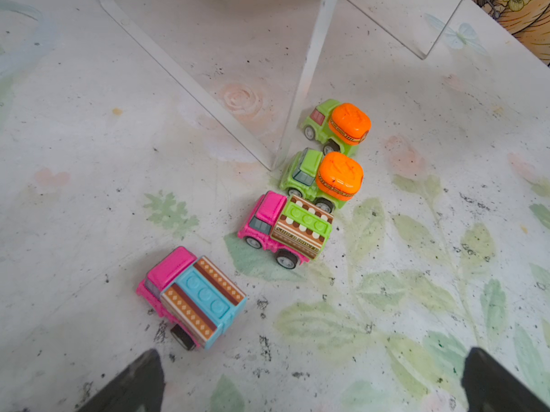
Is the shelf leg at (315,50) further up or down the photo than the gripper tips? up
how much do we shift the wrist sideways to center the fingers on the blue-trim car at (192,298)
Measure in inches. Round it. left 2 inches
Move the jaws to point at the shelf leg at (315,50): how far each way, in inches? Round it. right 0 inches / up 3 inches
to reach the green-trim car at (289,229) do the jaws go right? no
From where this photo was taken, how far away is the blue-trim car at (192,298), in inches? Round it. 5 inches
